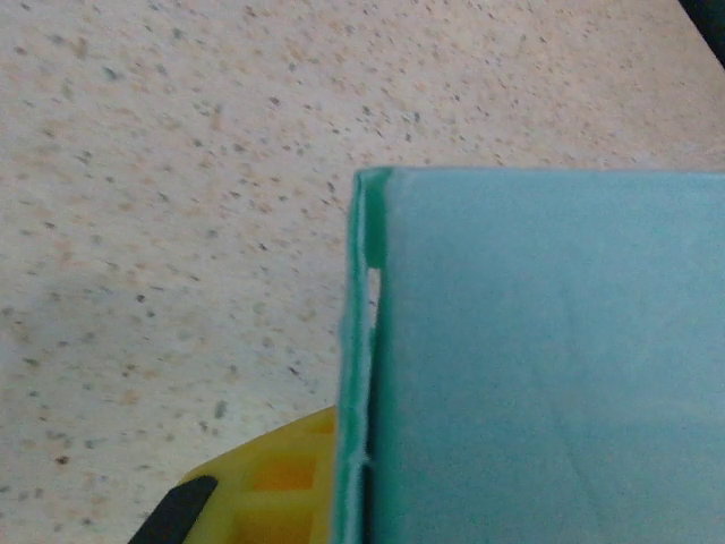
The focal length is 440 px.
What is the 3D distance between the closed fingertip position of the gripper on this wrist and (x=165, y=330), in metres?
0.072

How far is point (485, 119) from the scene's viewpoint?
21.9 cm

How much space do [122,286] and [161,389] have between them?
0.104ft

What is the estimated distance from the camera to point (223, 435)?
13.6 centimetres

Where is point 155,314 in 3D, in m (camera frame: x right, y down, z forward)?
(-0.061, 0.013, 0.129)

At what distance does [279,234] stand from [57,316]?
6.9 cm

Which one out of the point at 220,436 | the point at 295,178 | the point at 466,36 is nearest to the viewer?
the point at 220,436

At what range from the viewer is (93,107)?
125mm

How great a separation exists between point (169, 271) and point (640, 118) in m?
0.332

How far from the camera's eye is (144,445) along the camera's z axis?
4.87 inches

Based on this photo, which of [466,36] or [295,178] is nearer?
[295,178]

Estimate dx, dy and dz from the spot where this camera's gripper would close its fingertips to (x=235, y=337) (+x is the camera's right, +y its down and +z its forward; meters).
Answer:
(-0.042, -0.013, 0.048)

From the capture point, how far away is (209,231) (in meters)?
0.140

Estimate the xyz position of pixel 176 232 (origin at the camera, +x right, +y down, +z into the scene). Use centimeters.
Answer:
(-5.7, -1.2, 13.4)

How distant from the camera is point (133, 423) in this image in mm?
123

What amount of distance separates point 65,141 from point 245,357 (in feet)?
0.265

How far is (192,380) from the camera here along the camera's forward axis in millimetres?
133

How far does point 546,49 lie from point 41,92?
25.2cm

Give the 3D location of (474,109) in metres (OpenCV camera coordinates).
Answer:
(0.055, -0.079, 0.215)

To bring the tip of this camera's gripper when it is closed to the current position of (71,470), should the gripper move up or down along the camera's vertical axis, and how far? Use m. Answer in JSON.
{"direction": "down", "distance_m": 0.018}

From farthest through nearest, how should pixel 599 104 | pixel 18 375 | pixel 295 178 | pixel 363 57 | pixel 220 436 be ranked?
pixel 599 104
pixel 363 57
pixel 295 178
pixel 220 436
pixel 18 375

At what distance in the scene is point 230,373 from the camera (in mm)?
139

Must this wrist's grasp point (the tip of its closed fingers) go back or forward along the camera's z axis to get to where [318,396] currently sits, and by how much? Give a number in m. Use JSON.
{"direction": "forward", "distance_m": 0.061}

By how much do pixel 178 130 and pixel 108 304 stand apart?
0.057 m

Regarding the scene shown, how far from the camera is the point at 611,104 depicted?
291mm

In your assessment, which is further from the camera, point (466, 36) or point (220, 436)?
point (466, 36)

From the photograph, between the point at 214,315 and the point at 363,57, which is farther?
the point at 363,57
